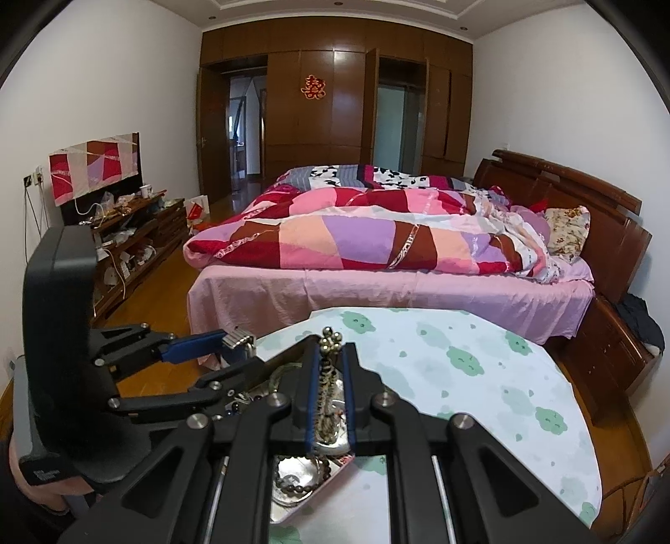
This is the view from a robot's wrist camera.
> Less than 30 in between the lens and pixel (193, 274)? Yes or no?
no
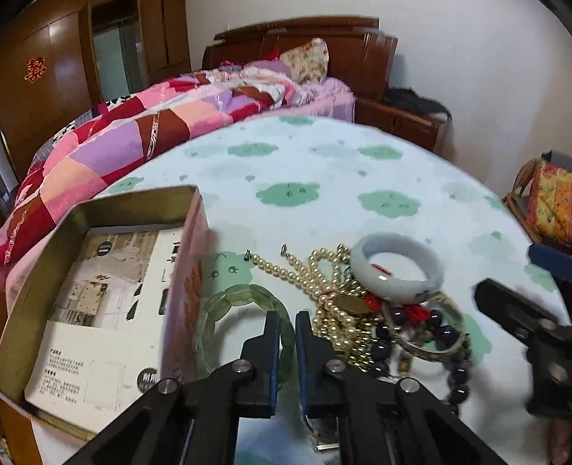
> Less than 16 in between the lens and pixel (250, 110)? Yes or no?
no
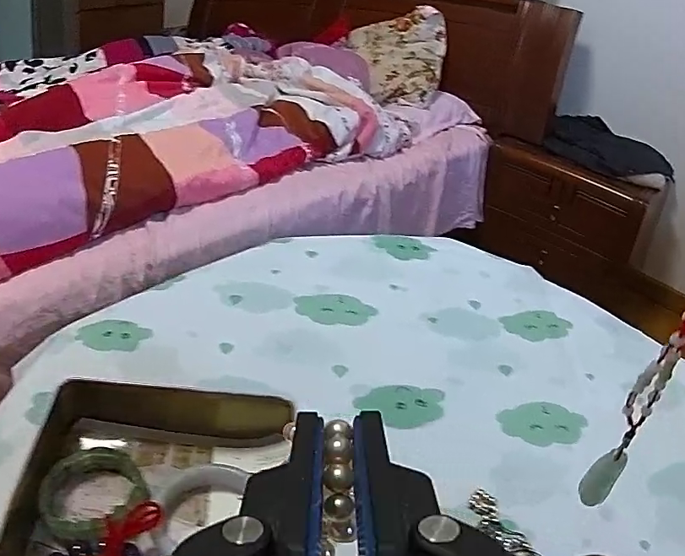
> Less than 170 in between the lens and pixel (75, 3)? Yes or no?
yes
